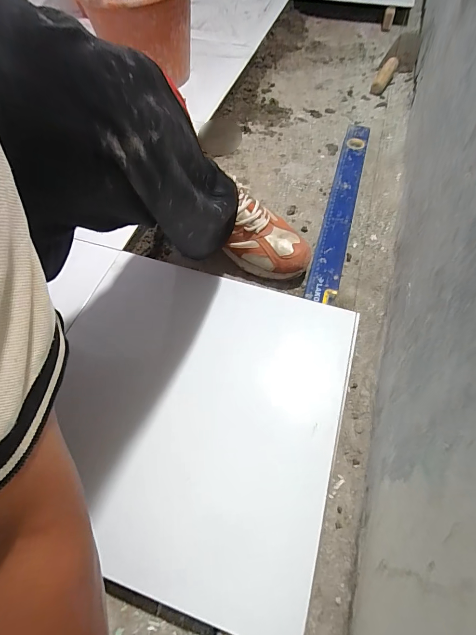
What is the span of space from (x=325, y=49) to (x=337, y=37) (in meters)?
0.11

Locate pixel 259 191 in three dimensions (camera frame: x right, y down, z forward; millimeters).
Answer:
(46, -263, 708)

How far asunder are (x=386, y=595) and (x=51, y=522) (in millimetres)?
262

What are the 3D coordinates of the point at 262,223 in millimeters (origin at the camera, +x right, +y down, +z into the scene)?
(39, -151, 547)

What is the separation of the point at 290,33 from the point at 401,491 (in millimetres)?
1415

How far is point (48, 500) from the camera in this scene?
190 mm

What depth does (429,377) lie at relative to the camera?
31.5cm

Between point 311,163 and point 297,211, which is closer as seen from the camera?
point 297,211

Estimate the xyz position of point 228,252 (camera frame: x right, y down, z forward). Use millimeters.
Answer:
(-16, -110, 577)

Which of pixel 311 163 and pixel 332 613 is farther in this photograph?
pixel 311 163

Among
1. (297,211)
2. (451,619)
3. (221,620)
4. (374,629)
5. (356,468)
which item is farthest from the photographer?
(297,211)

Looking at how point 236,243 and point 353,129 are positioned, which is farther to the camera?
point 353,129

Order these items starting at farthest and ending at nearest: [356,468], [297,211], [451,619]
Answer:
[297,211]
[356,468]
[451,619]

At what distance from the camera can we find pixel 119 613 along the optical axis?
0.36 meters

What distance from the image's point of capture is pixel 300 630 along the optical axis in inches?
12.96

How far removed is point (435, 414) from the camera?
0.28 metres

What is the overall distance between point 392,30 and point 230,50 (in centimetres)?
65.9

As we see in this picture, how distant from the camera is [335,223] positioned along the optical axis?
2.057 ft

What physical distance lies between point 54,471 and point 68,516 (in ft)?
0.10

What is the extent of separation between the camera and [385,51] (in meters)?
1.10

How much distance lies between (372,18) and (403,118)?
0.67 metres

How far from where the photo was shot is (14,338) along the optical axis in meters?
0.15

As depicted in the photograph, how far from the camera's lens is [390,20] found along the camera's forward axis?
3.933ft
